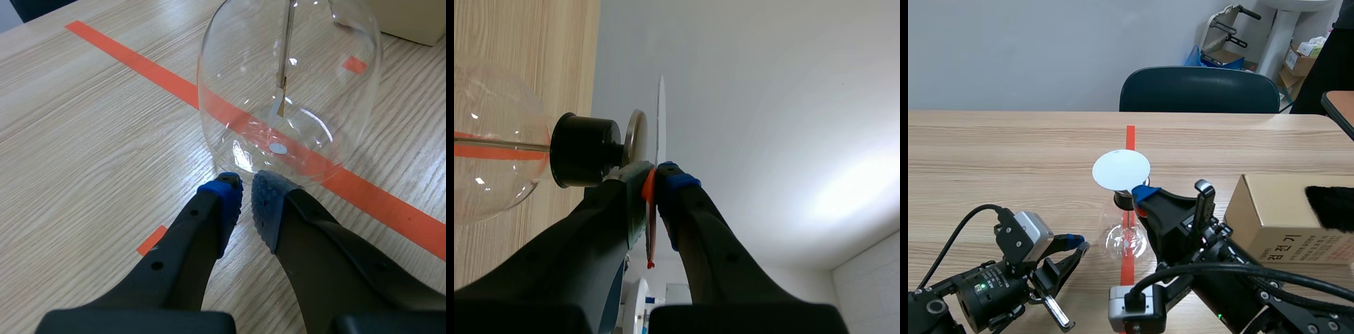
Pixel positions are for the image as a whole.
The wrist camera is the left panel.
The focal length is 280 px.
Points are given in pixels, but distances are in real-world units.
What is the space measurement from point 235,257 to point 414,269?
3.44 inches

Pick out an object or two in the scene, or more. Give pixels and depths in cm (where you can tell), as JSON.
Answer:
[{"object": "small foil leaf", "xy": [280, 105], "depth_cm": 20.7}, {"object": "rod", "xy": [286, 42]}]

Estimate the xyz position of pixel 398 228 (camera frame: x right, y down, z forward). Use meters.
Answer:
(0.093, 0.030, 0.145)

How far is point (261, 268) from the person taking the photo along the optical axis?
0.140 meters

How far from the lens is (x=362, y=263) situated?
6.6cm

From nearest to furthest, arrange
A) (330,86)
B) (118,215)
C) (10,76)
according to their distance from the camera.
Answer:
(118,215) < (330,86) < (10,76)

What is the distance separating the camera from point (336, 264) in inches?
2.84

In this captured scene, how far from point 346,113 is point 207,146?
0.340 feet

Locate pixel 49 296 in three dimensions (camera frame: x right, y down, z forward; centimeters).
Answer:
(-9.3, 6.5, 14.3)

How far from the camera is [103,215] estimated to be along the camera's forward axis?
169mm

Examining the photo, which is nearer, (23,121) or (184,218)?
(184,218)

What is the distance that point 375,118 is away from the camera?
0.637 ft

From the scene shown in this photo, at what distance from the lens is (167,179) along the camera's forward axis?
0.181 metres

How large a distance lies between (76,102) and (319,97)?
8.19 inches

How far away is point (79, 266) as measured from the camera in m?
0.151

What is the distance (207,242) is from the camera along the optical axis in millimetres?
90

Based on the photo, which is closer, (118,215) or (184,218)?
(184,218)

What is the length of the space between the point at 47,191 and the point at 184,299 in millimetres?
163
